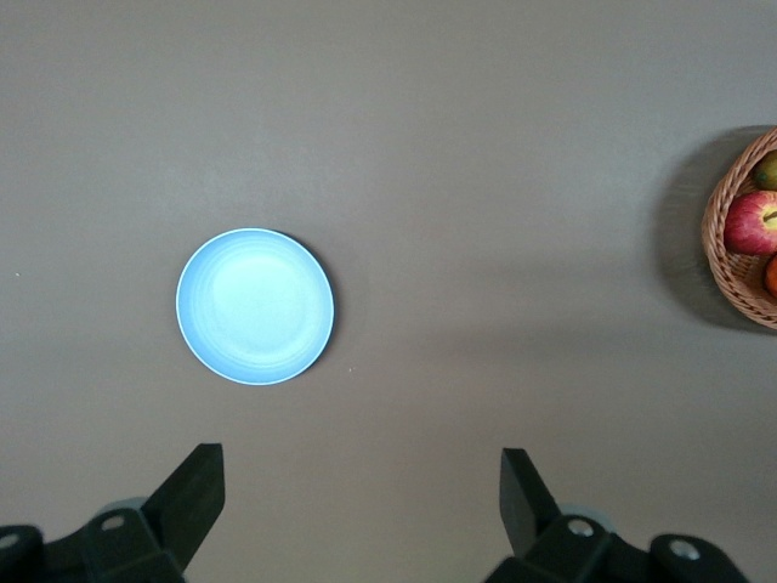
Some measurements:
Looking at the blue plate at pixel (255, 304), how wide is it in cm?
19.9 centimetres
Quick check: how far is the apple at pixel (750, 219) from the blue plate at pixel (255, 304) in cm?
58.6 centimetres
